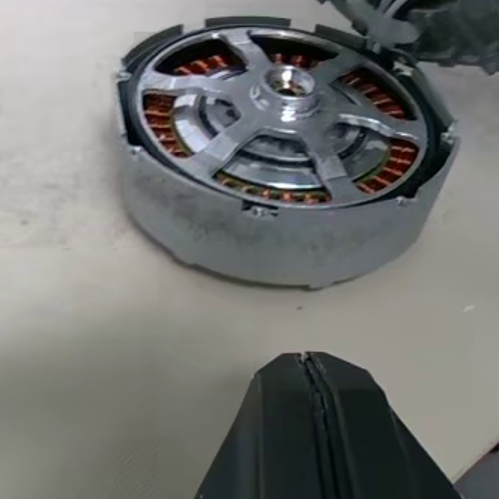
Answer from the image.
Question: If a robot mixed up left and right and fetched what it thought was the left one of the copper-wound round motor housing and the lid in this image, which would it bring, the lid or the copper-wound round motor housing?
Answer: The lid.

Question: If a scanner swept across the photo starting from its left edge, which would it reach first, the lid or the copper-wound round motor housing?
Answer: The copper-wound round motor housing.

